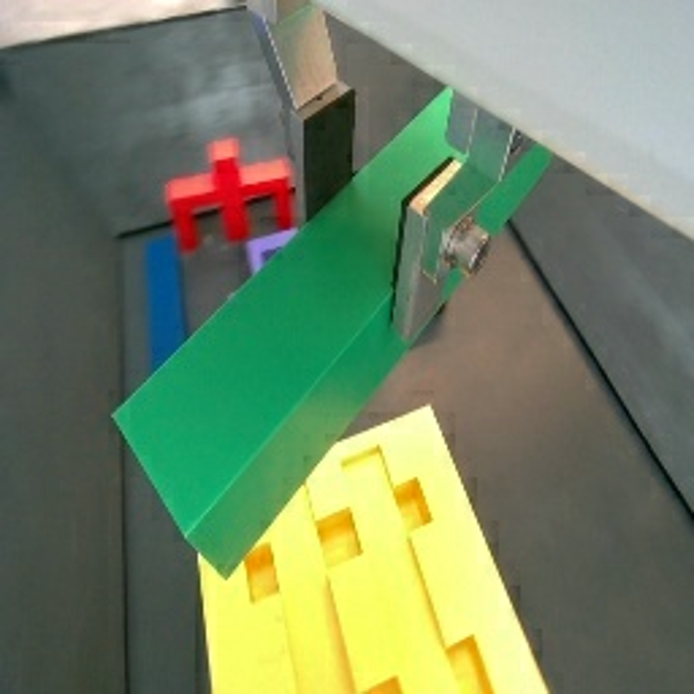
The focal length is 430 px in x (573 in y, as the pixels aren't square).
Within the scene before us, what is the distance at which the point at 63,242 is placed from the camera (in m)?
0.507

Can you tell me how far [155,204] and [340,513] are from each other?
439mm

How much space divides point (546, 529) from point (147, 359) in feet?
1.499

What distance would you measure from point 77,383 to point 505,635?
17.18 inches

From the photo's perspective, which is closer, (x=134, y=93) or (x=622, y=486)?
(x=622, y=486)

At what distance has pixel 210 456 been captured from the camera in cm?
12.6

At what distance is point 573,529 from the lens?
411 millimetres

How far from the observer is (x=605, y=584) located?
0.387 metres

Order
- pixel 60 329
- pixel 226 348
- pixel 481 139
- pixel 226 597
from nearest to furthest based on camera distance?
pixel 481 139 → pixel 226 348 → pixel 226 597 → pixel 60 329

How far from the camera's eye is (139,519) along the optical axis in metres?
0.414

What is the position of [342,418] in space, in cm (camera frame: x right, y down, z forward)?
(0.2, 2.0, 16.4)

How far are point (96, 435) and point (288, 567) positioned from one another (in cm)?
22.8

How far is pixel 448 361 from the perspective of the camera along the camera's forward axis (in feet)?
1.649

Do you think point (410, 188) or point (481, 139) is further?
point (410, 188)

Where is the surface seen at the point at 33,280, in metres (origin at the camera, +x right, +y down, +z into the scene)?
(-0.326, -0.056, 0.450)

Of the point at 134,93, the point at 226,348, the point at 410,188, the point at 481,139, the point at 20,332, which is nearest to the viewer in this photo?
the point at 481,139

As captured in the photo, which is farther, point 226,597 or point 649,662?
point 649,662

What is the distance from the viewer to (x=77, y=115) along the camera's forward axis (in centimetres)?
55.2

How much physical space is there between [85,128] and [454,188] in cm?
60.0

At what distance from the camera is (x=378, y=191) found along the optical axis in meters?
0.175

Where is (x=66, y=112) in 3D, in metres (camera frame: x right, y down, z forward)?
(-0.355, -0.233, 0.548)

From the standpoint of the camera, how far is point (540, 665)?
358mm

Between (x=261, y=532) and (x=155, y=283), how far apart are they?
0.421m
